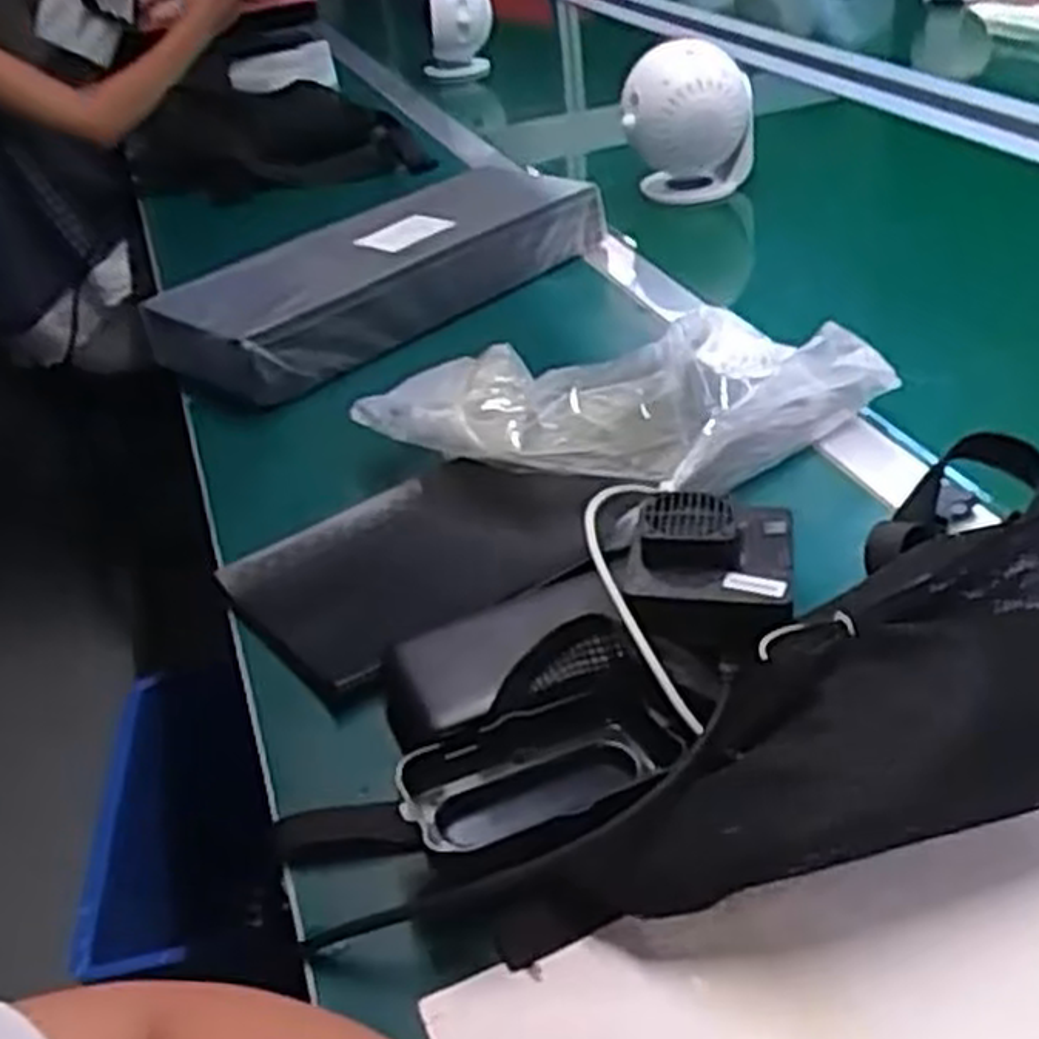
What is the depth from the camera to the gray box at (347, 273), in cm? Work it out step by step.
Edge pixels: (166, 369), (600, 198)
True span parallel to the image plane ≈ 37.3 cm
Span in the image = √((600 - 166)² + (369 - 198)²) = 466 px
Focal length ≈ 1130 px
Distance from the camera = focal length × true span / span in the image = 1130 × 37.3 / 466 = 90.4 cm
